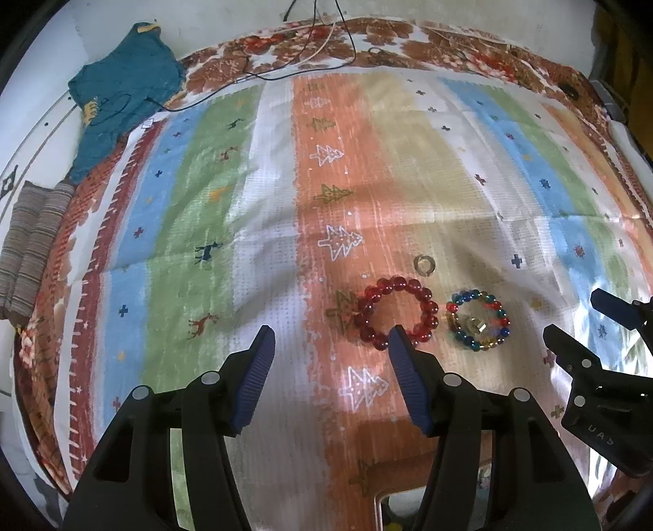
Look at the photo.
Depth reading at point x=387, y=243? Answer in a sentence.
It's about 9.3 inches away.
Point x=168, y=90 or point x=397, y=351, which one's closer? Answer in a sentence.
Point x=397, y=351 is the nearer one.
How much extra depth does point x=316, y=153 have over point x=318, y=479? Tell me briefly.
Just about 6.0 inches.
How far does point x=147, y=135 lie from the point of view of this shot? Answer in a sentence.
It's 14.9 inches away.
How far back from the lens is point x=469, y=293? Tell me briefly.
Depth: 8.2 inches.
